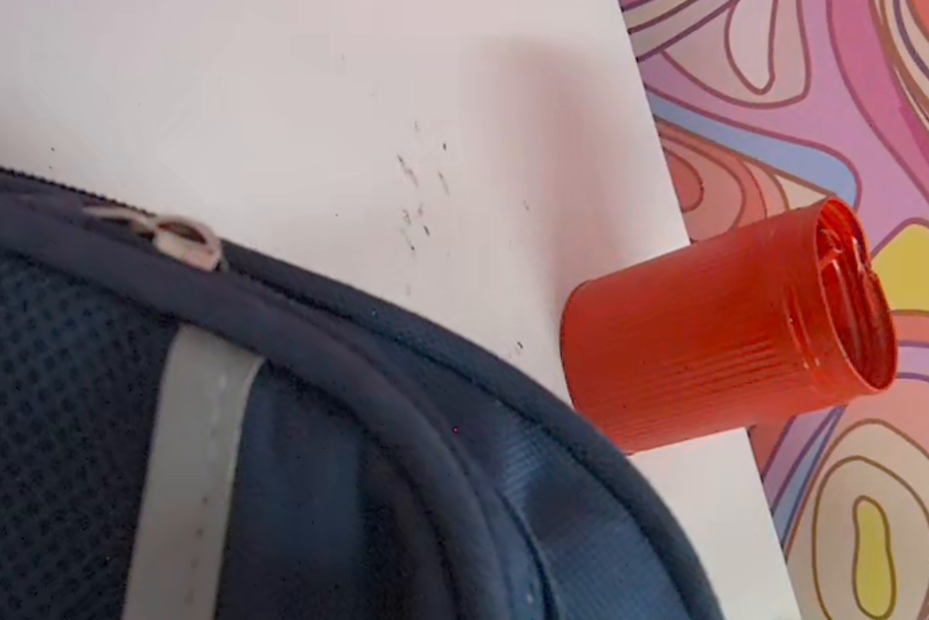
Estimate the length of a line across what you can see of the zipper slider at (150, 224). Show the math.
Actual size: about 1.6 cm
Edges: (104, 205), (223, 256)
Size in pixels = sqrt((223 - 104)^2 + (256 - 205)^2) = 129 px
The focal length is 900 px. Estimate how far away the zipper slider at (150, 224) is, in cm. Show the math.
Distance from the camera = focal length * actual size / size in pixels = 900 * 1.6 / 129 = 11.2 cm
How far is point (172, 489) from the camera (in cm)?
10.2
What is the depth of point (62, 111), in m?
0.337
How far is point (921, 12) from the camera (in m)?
0.622
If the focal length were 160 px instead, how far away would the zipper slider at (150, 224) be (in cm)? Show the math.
Distance from the camera = focal length * actual size / size in pixels = 160 * 1.6 / 129 = 2.0 cm
